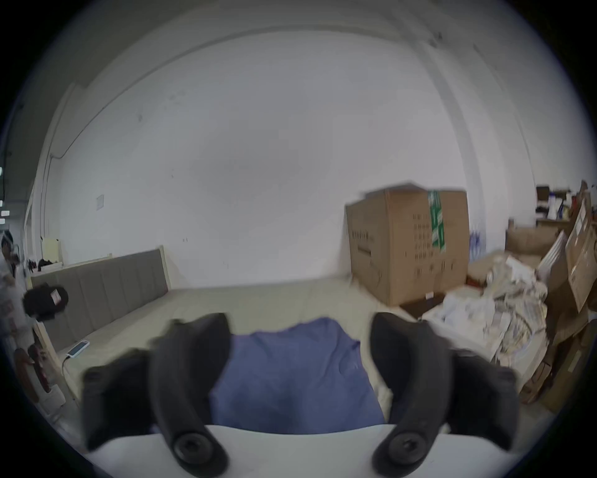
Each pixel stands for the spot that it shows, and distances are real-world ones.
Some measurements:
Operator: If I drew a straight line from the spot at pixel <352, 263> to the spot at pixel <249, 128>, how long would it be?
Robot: Roughly 1274 mm.
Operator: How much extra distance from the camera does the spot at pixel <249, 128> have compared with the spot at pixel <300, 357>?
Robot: Roughly 711 mm.
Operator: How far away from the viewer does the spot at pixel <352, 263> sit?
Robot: Roughly 1190 mm.
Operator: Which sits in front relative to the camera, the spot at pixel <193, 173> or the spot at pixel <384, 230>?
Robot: The spot at pixel <384, 230>.
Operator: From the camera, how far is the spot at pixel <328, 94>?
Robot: Roughly 1133 mm.
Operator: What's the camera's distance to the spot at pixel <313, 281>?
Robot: Roughly 1190 mm.
